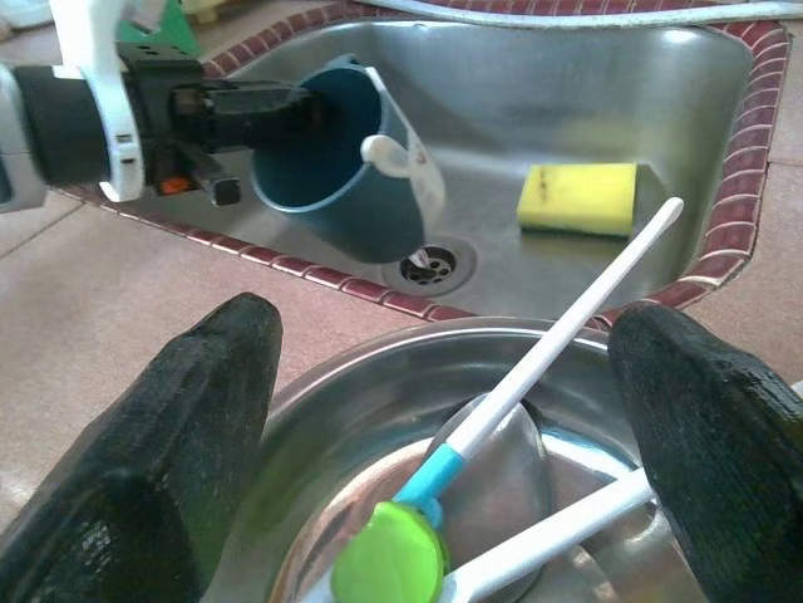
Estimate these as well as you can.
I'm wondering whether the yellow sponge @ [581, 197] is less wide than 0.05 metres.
No
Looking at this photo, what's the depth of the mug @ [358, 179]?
0.228 metres
